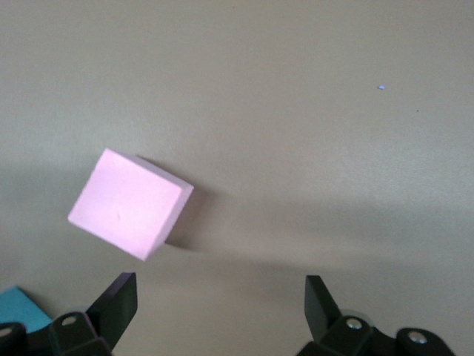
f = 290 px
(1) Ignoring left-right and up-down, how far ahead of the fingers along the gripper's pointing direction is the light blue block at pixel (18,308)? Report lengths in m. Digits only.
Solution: 0.081
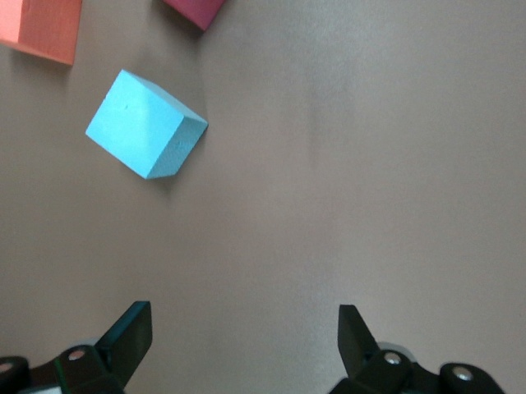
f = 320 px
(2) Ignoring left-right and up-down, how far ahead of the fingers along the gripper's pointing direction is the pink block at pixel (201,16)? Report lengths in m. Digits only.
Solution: 0.117
